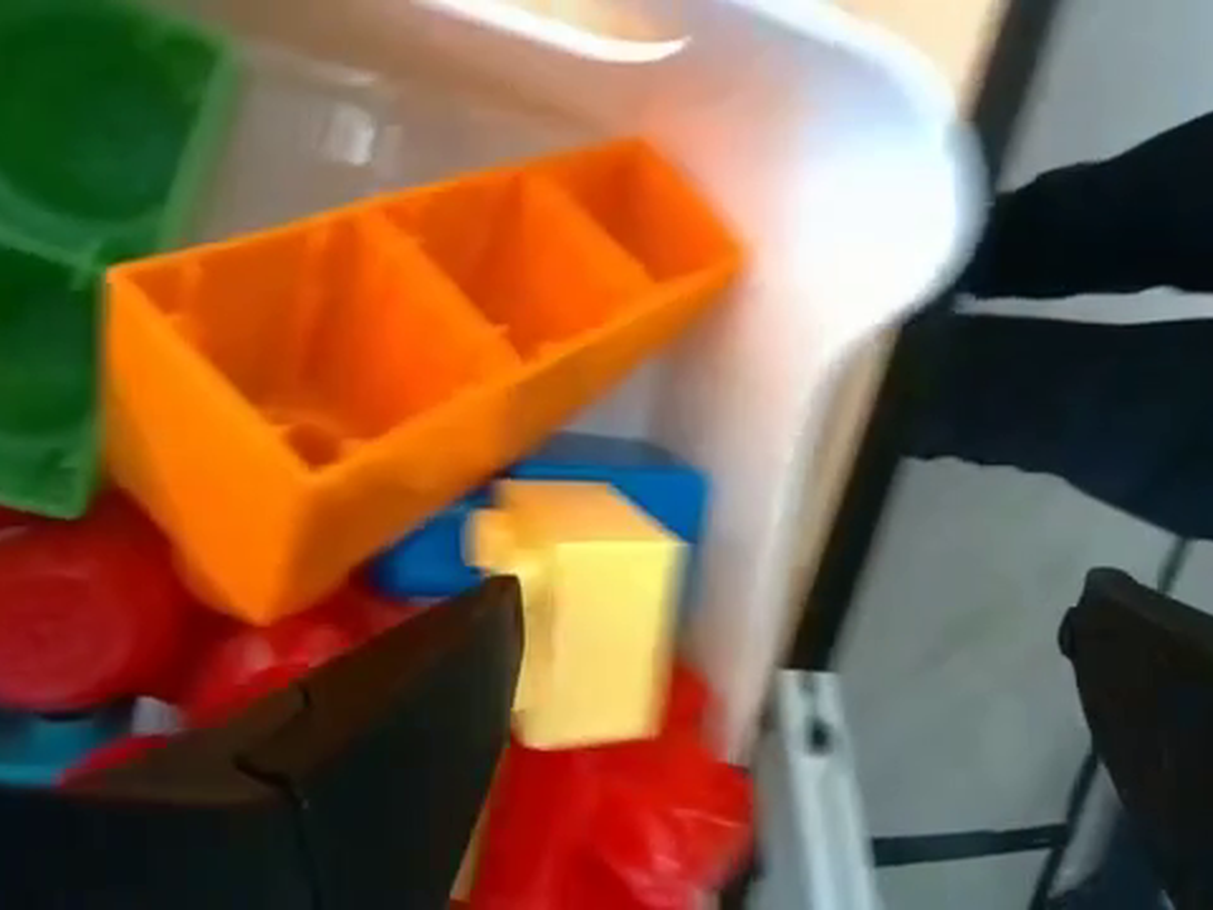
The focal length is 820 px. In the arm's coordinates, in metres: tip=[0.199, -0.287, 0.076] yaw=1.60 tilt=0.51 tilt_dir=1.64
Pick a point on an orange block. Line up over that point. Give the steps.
Orange block: at (410, 355)
Where the gripper would land: (647, 493)
Offset right in the image ~ -0.040 m
Offset up in the image ~ 0.032 m
Image right, in the arm's axes = (cos(yaw), sin(yaw)) = (cos(1.60), sin(1.60)) = (-0.029, 1.000)
Image up, in the arm's axes = (-sin(yaw), cos(yaw)) = (-1.000, -0.029)
Move = offset right * image right + offset up * image up = -0.040 * (-0.029, 1.000) + 0.032 * (-1.000, -0.029) = (-0.031, -0.041) m
New position = tip + move = (0.199, -0.287) + (-0.031, -0.041) = (0.168, -0.328) m
Length of the move = sqrt((-0.031)**2 + (-0.041)**2) = 0.051 m
Lined up already (within 0.02 m)? 0.051 >= 0.02, so no
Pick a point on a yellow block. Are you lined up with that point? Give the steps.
Yellow block: at (587, 607)
Where the gripper would land: (647, 493)
Offset right in the image ~ -0.022 m
Offset up in the image ~ -0.003 m
Image right, in the arm's axes = (cos(yaw), sin(yaw)) = (cos(1.60), sin(1.60)) = (-0.029, 1.000)
Image up, in the arm's axes = (-sin(yaw), cos(yaw)) = (-1.000, -0.029)
Move = offset right * image right + offset up * image up = -0.022 * (-0.029, 1.000) + (-0.003) * (-1.000, -0.029) = (0.004, -0.022) m
New position = tip + move = (0.199, -0.287) + (0.004, -0.022) = (0.203, -0.309) m
Length of the move = sqrt(0.004**2 + (-0.022)**2) = 0.022 m
Lined up (within 0.02 m)? 0.022 >= 0.02, so no
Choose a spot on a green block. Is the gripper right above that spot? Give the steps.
Green block: at (18, 228)
Where the gripper would land: (647, 493)
Offset right in the image ~ -0.080 m
Offset up in the image ~ 0.048 m
Image right, in the arm's axes = (cos(yaw), sin(yaw)) = (cos(1.60), sin(1.60)) = (-0.029, 1.000)
Image up, in the arm's axes = (-sin(yaw), cos(yaw)) = (-1.000, -0.029)
Move = offset right * image right + offset up * image up = -0.080 * (-0.029, 1.000) + 0.048 * (-1.000, -0.029) = (-0.046, -0.081) m
New position = tip + move = (0.199, -0.287) + (-0.046, -0.081) = (0.153, -0.368) m
Length of the move = sqrt((-0.046)**2 + (-0.081)**2) = 0.093 m
Lined up (within 0.02 m)? 0.093 >= 0.02, so no
